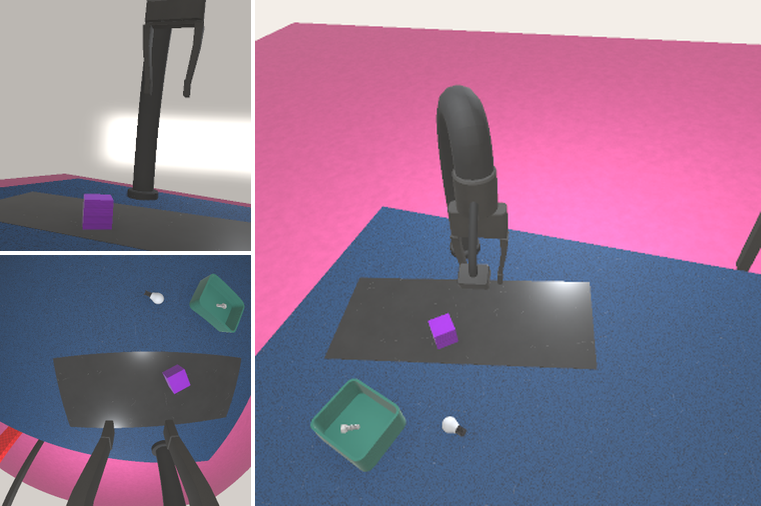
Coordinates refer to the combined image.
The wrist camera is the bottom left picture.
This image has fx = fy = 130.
The gap from the gripper tips to the bulb is around 11.7 inches.
The gap from the gripper tips to the cube is around 8.7 inches.
The gap from the gripper tips to the bolt is around 16.3 inches.
